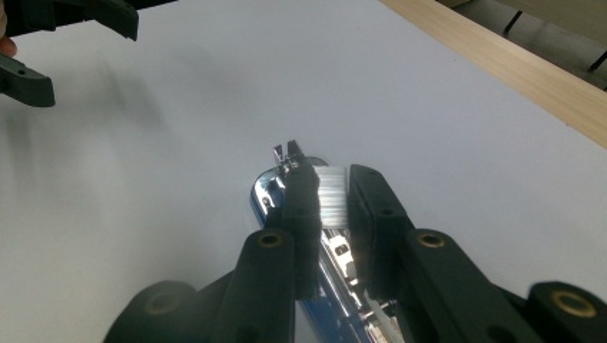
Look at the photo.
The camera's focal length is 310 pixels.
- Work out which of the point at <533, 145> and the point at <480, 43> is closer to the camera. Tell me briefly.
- I'd say the point at <533, 145>.
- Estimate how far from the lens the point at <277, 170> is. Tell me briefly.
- About 8.1 in from the camera.
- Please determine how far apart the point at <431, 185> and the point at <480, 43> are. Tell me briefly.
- It's about 9.4 in.
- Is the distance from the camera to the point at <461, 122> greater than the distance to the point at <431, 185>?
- Yes.
